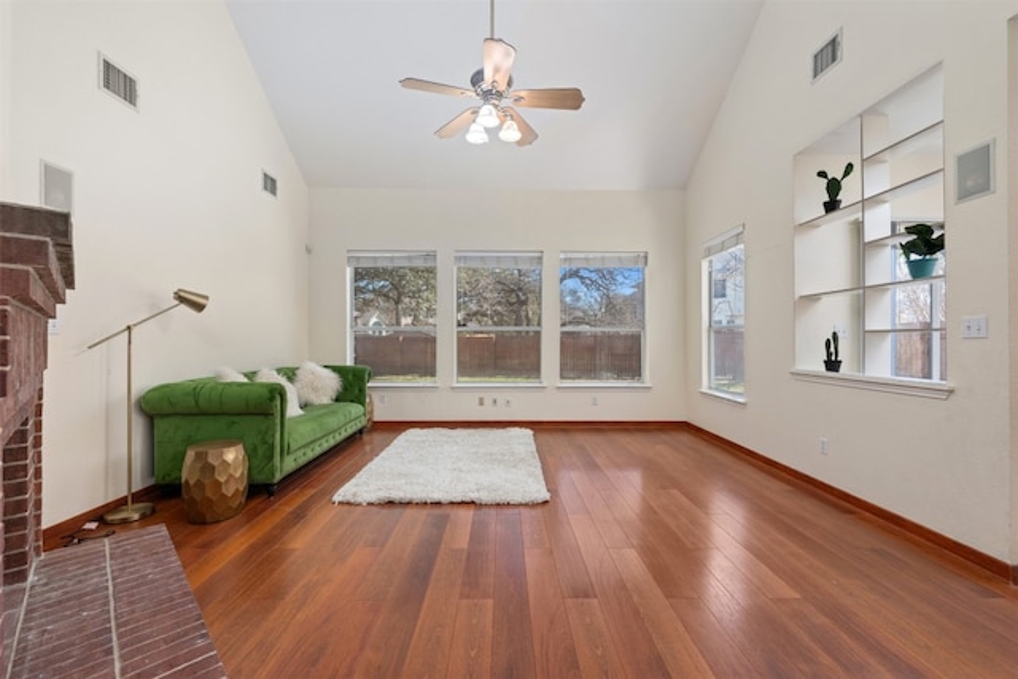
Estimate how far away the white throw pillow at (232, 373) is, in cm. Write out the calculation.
Endpoints: (216, 377), (248, 378)
Actual span ≈ 25.6 cm
Apparent span = √((248 - 216)² + (378 - 377)²) = 32 px
Focal length ≈ 450 px
Distance = focal length × actual span / apparent span = 450 × 25.6 / 32 = 360.0 cm
